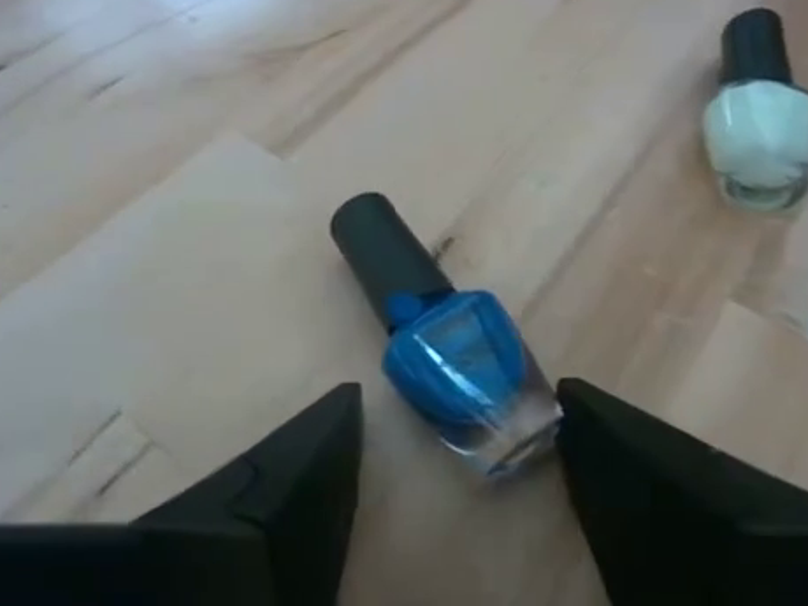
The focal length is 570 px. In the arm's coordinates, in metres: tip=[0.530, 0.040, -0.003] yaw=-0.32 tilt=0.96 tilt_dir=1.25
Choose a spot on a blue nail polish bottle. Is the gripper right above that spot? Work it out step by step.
Blue nail polish bottle: at (445, 353)
Going straight down, the gripper lands at: (465, 394)
Offset right in the picture ≈ -0.004 m
Offset up in the picture ≈ 0.000 m
Picture right, in the arm's axes = (cos(yaw), sin(yaw)) = (cos(-0.32), sin(-0.32)) = (0.949, -0.315)
Picture up, in the arm's axes = (-sin(yaw), cos(yaw)) = (0.315, 0.949)
Move = offset right × picture right + offset up × picture up = -0.004 × (0.949, -0.315) + 0.000 × (0.315, 0.949) = (-0.004, 0.001) m
Goal = tip + move = (0.530, 0.040) + (-0.004, 0.001) = (0.526, 0.041) m
Length of the move = √((-0.004)² + 0.001²) = 0.004 m
Lined up (within 0.02 m)? 0.004 < 0.02, so yes
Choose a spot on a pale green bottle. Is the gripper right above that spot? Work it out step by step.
Pale green bottle: at (761, 123)
Going straight down, the gripper lands at: (465, 394)
Offset right in the picture ≈ 0.075 m
Offset up in the picture ≈ 0.066 m
Picture right, in the arm's axes = (cos(yaw), sin(yaw)) = (cos(-0.32), sin(-0.32)) = (0.949, -0.315)
Picture up, in the arm's axes = (-sin(yaw), cos(yaw)) = (0.315, 0.949)
Move = offset right × picture right + offset up × picture up = 0.075 × (0.949, -0.315) + 0.066 × (0.315, 0.949) = (0.092, 0.039) m
Goal = tip + move = (0.530, 0.040) + (0.092, 0.039) = (0.622, 0.079) m
Length of the move = √(0.092² + 0.039²) = 0.100 m
Lined up (within 0.02 m)? 0.100 ≥ 0.02, so no
